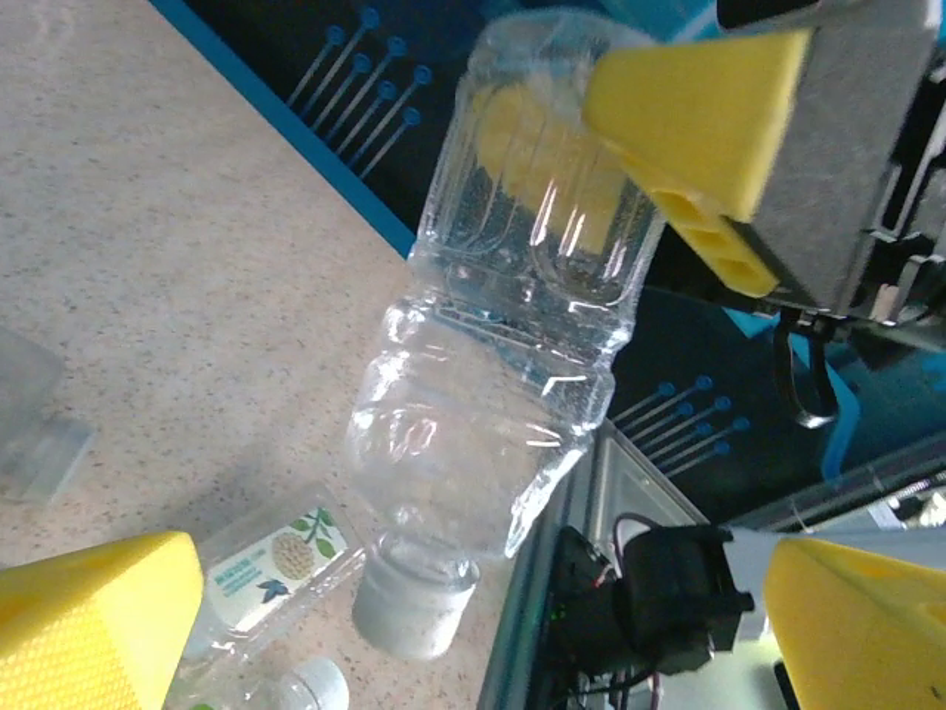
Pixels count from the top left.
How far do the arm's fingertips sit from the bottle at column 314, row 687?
23.2 cm
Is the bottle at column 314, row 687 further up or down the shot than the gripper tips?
down
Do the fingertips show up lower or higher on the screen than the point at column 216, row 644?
higher
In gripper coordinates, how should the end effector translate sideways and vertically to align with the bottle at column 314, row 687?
7.9 cm left / 19.3 cm down
